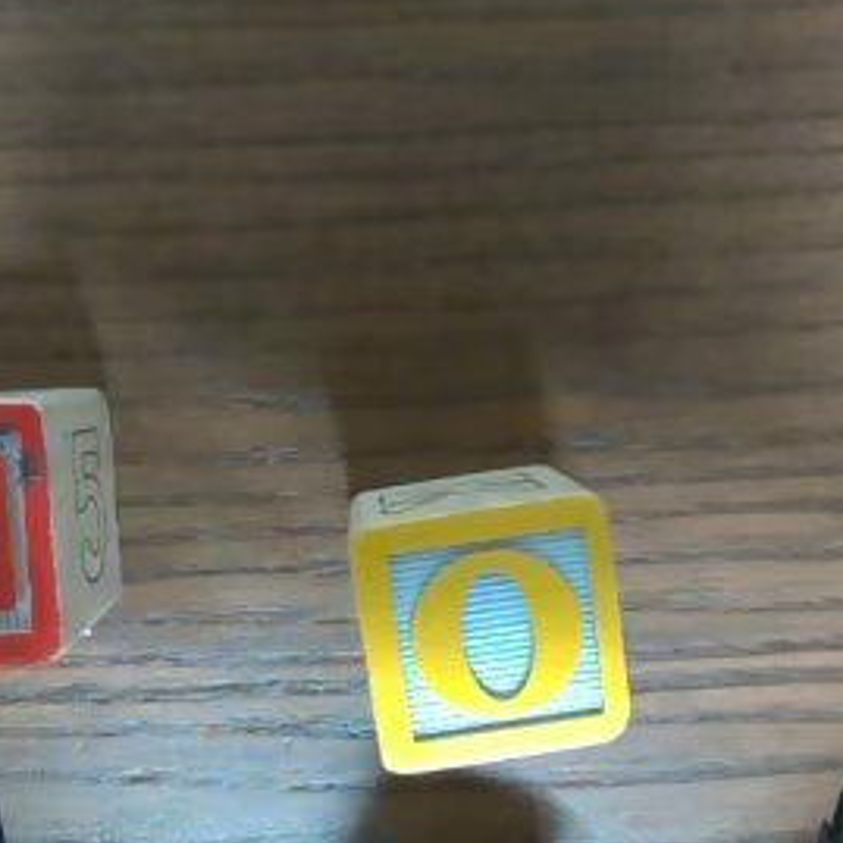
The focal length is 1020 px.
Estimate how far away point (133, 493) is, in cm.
14.1
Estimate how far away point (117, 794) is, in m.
0.147
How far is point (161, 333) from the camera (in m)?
0.139
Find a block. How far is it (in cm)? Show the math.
Location: (477, 546)
Edge pixels: (361, 637), (615, 596)
Span in the image = √((615 - 361)² + (637 - 596)²) = 257 px
Physical span ≈ 2.9 cm
Distance = focal length × physical span / span in the image = 1020 × 2.9 / 257 = 11.5 cm
